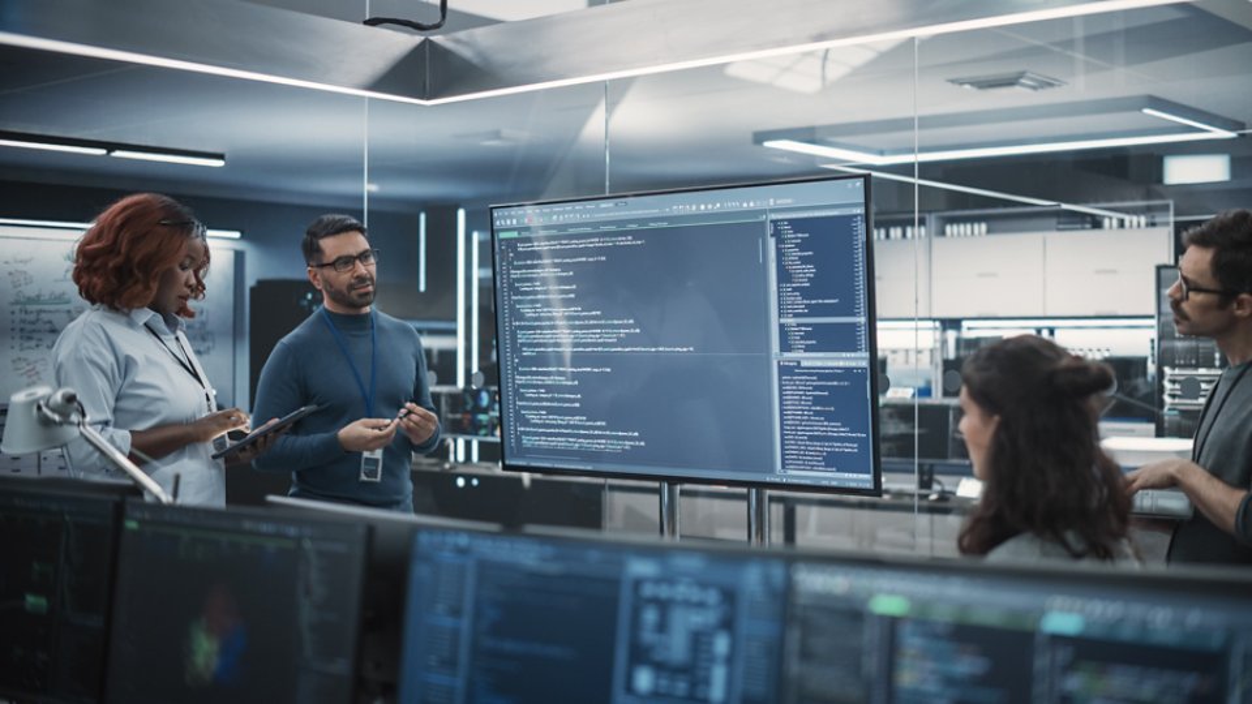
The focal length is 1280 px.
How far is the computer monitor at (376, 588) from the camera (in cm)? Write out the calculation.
Endpoints: (267, 497), (394, 703)
Actual size ≈ 33.4 cm
Apparent size = sqrt((394 - 267)^2 + (703 - 497)^2) = 242 px
Distance from the camera = focal length * actual size / apparent size = 1280 * 33.4 / 242 = 176.7 cm
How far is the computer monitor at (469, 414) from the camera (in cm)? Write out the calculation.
Endpoints: (434, 405), (498, 405)
Actual size ≈ 24.8 cm
Apparent size = 498 - 434 = 64 px
Distance from the camera = focal length * actual size / apparent size = 1280 * 24.8 / 64 = 496.0 cm
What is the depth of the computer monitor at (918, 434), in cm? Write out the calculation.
Endpoints: (880, 437), (961, 437)
Actual size ≈ 25.8 cm
Apparent size = 961 - 880 = 81 px
Distance from the camera = focal length * actual size / apparent size = 1280 * 25.8 / 81 = 407.7 cm
